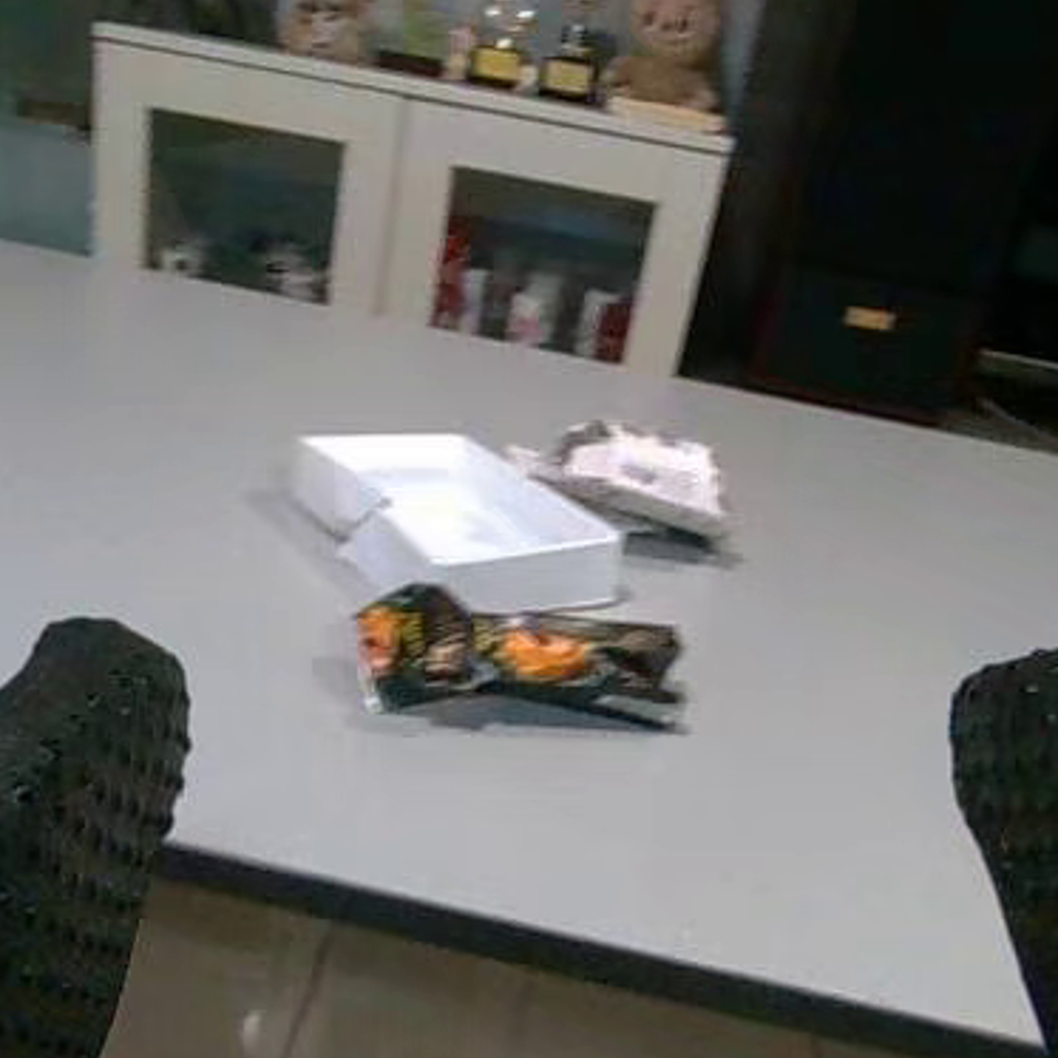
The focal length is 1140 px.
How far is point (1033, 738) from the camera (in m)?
0.090
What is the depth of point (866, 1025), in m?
0.310
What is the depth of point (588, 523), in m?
0.528
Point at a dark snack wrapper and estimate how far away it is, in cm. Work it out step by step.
Pixel: (426, 645)
Edges: (359, 643), (674, 663)
Size in pixels = sqrt((674 - 359)^2 + (663 - 643)^2) = 316 px
Physical size ≈ 11.7 cm
Distance = focal length * physical size / size in pixels = 1140 * 11.7 / 316 = 42.2 cm
